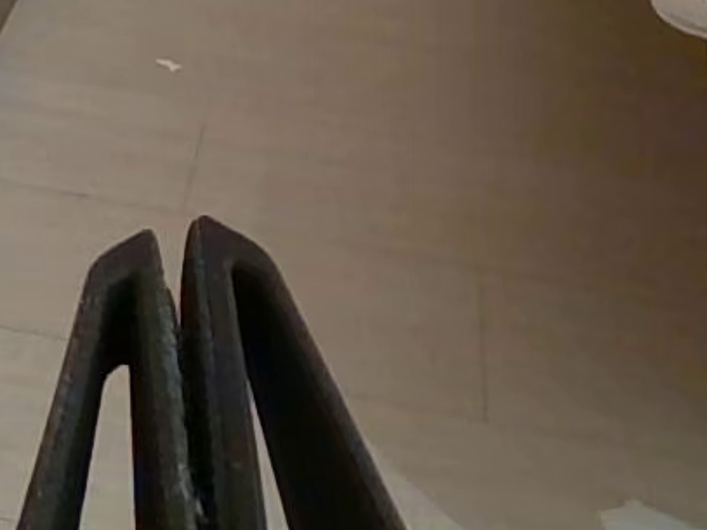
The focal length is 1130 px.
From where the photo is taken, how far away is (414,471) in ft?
3.07

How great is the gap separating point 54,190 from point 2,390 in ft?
0.86

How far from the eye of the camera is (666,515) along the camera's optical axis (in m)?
0.96

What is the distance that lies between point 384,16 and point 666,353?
22.59 inches

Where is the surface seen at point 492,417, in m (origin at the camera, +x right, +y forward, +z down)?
(0.115, 1.001, 0.132)

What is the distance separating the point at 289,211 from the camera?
1.15 m

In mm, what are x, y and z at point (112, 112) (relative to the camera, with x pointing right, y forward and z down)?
(-255, 1208, -164)

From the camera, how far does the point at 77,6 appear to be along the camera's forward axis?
1350 mm

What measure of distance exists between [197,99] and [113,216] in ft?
0.74

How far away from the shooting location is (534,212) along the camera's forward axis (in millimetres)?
1223

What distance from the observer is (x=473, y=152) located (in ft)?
4.20

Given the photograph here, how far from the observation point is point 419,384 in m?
1.01

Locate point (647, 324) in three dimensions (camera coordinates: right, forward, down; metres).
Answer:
(0.264, 1.130, 0.058)

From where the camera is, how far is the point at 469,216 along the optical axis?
1.20 meters

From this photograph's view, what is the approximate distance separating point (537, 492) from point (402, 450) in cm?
10.9

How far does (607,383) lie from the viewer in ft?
3.49
